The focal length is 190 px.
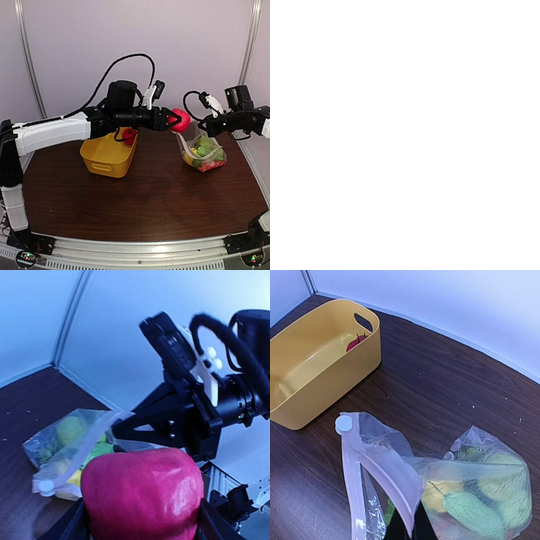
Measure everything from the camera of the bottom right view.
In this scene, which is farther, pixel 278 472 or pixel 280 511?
pixel 278 472

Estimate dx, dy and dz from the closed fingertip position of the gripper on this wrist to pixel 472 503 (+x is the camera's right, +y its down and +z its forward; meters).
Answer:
(0.088, 0.083, 0.136)

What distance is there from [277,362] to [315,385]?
20.9cm

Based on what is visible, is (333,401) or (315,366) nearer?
(333,401)

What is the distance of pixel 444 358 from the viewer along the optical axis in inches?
17.70

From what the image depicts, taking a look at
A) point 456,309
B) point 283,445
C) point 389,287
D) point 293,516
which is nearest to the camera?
point 293,516

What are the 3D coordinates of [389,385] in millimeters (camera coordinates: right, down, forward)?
(-33, -43, 420)

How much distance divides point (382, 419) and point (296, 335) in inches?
12.05

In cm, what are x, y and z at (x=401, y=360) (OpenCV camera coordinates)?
(-0.8, -10.6, 45.2)

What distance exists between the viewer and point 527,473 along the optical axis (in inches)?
11.75

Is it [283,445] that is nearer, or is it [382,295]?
[283,445]

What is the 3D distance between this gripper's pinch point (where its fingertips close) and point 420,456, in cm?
25.5

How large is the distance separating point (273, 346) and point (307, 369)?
0.115m

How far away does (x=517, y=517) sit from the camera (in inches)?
10.00

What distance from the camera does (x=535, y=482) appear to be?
298 millimetres

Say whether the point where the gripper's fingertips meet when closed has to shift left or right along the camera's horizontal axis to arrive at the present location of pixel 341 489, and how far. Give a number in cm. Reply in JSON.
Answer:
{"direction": "left", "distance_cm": 12.4}

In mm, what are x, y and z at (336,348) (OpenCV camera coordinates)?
(-186, -155, 482)

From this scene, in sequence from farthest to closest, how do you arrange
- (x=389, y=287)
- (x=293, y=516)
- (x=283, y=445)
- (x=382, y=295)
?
1. (x=382, y=295)
2. (x=389, y=287)
3. (x=283, y=445)
4. (x=293, y=516)

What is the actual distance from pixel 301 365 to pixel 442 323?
1.333ft

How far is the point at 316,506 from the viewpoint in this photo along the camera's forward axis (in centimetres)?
30.4

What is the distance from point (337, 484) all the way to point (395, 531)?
30.8 cm

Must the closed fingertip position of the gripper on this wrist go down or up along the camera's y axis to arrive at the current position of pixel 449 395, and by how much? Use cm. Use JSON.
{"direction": "up", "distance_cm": 7.4}

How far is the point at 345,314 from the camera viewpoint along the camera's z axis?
0.439 metres

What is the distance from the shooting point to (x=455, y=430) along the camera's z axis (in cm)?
36.4

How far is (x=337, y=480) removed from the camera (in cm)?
32.9

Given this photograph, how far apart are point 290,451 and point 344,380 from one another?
20.0 centimetres

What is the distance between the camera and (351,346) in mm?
401
